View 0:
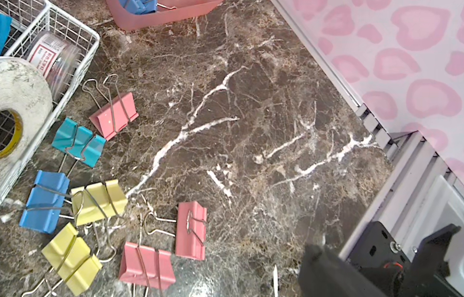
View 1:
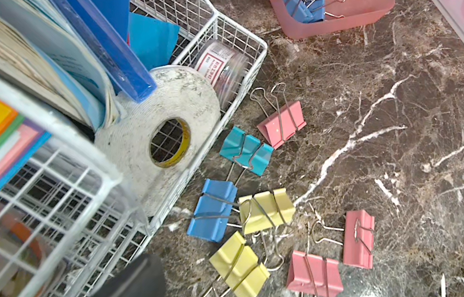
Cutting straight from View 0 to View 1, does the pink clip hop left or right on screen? right
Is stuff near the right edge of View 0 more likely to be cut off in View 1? yes
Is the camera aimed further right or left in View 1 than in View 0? left
